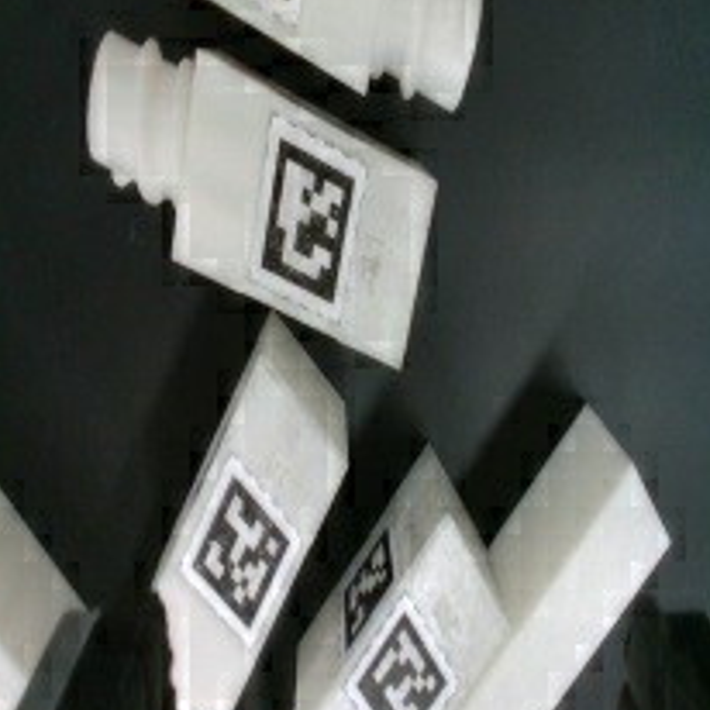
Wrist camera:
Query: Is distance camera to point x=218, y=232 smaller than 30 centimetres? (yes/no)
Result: Yes
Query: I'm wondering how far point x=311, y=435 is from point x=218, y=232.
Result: 3.9 centimetres
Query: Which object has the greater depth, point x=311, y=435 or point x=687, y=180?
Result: Point x=687, y=180
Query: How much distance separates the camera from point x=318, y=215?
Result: 14.1 centimetres
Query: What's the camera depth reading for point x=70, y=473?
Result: 18.0 centimetres
